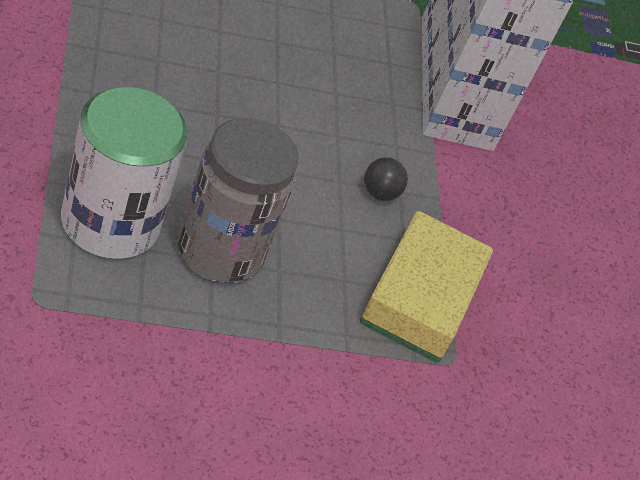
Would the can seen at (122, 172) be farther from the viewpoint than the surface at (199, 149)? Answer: No.
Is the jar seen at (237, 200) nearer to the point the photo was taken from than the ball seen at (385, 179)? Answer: Yes.
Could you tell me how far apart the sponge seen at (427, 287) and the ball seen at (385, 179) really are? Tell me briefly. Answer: About 11.2cm, straight-line.
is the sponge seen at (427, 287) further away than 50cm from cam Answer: Yes.
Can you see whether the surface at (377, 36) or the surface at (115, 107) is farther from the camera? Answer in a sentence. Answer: I'd go with the surface at (377, 36).
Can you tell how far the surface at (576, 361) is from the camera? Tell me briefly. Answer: 107.8cm.
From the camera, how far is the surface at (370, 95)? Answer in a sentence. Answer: I'd estimate 120.8cm.
